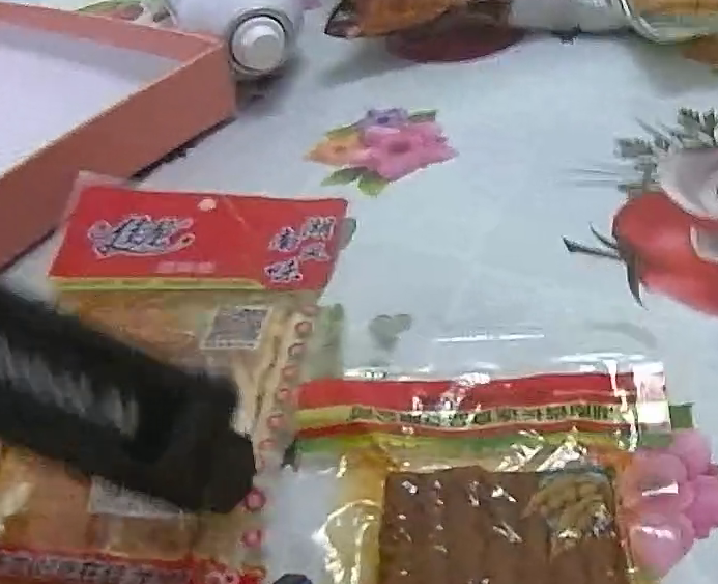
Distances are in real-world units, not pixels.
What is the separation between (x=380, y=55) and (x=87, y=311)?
194 millimetres

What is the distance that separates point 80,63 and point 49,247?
181 millimetres

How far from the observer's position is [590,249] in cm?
23.9

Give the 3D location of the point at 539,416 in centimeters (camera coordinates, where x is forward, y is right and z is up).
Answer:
(19.0, 4.6, -3.1)

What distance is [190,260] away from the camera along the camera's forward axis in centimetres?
25.9

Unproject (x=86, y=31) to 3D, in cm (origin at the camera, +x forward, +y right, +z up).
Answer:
(40.9, -16.1, 15.1)

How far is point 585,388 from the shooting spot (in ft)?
0.638

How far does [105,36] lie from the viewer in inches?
15.68

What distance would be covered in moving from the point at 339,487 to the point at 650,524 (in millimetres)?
75

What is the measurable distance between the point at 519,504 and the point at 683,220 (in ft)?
0.421

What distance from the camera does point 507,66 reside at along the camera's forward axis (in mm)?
339

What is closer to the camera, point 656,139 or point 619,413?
point 619,413

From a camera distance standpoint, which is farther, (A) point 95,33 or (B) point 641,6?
(A) point 95,33

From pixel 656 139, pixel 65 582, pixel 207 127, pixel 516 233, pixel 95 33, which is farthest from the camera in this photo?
pixel 95 33

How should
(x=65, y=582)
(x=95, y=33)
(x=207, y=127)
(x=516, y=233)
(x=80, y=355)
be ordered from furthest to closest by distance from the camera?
(x=95, y=33) > (x=207, y=127) > (x=516, y=233) > (x=65, y=582) > (x=80, y=355)

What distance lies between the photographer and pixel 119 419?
118 millimetres

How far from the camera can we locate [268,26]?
327 mm

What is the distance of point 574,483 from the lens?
17.1 centimetres

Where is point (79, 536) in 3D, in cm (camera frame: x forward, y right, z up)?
(18.2, -7.4, -5.9)

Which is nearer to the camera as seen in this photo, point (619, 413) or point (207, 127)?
point (619, 413)

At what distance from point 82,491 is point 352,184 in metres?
0.148

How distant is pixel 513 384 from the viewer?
0.200m

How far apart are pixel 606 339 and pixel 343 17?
21.6 cm
